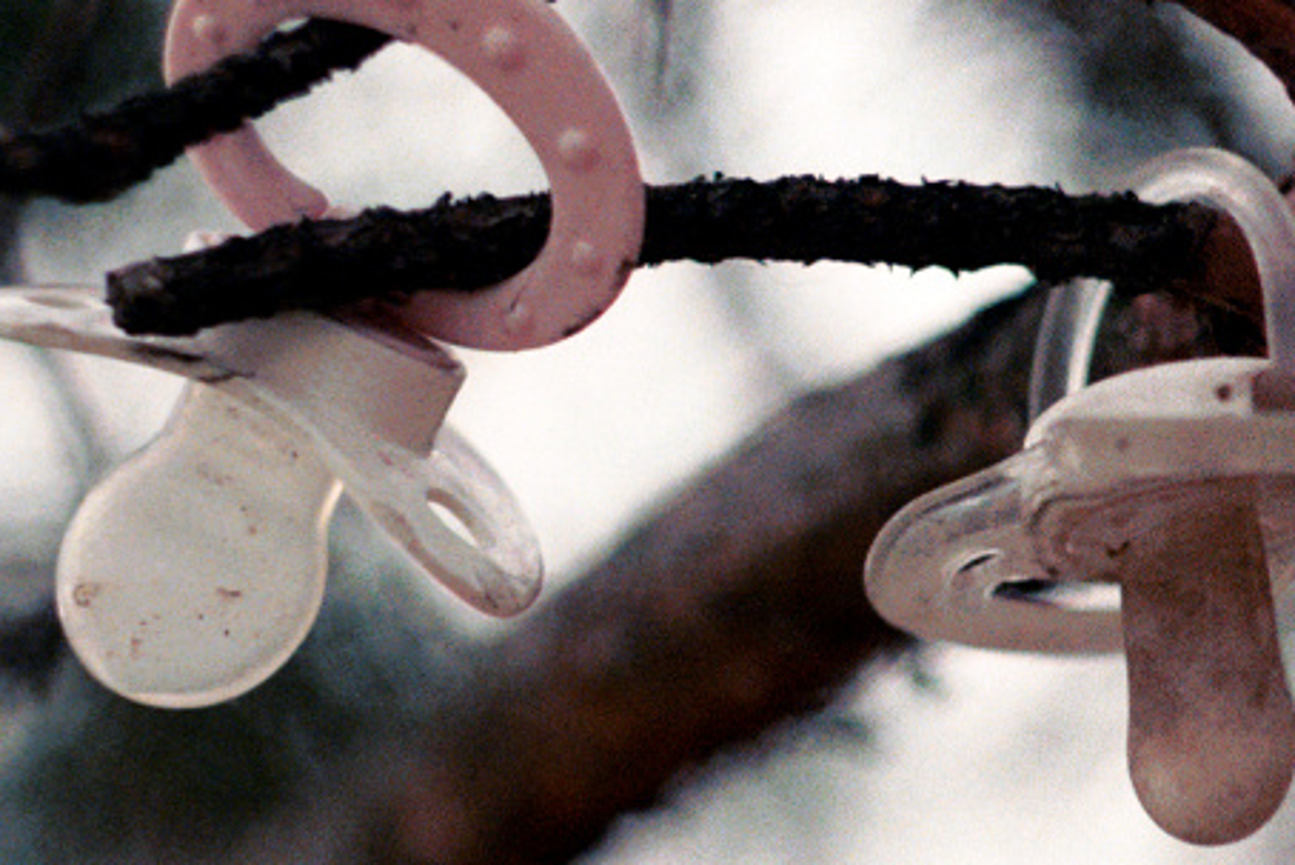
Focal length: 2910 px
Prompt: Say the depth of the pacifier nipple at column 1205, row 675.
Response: 8.7 inches

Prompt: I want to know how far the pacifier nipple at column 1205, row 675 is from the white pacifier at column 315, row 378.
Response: 2.8 inches

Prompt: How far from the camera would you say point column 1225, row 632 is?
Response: 8.7 inches

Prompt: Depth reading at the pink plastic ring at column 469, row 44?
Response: 7.8 inches

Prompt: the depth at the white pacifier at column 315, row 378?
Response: 8.4 inches

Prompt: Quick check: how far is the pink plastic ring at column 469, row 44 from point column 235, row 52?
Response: 0.8 inches

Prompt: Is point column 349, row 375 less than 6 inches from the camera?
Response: nope

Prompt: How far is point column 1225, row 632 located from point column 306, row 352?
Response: 2.9 inches

